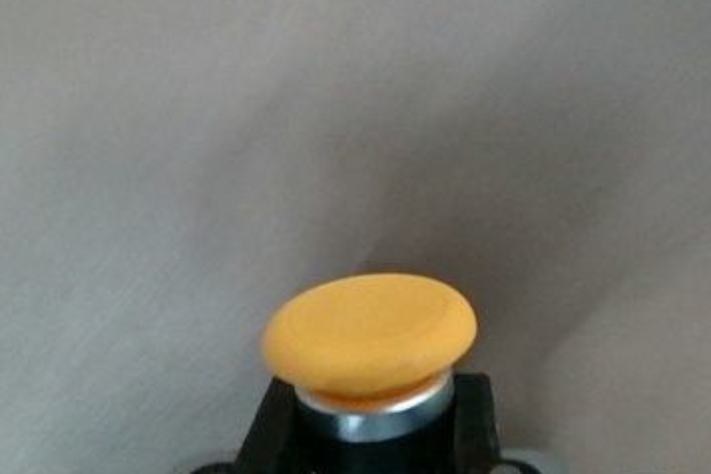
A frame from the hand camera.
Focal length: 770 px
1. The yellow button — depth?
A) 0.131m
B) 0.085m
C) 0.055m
A
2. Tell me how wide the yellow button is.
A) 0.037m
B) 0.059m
A
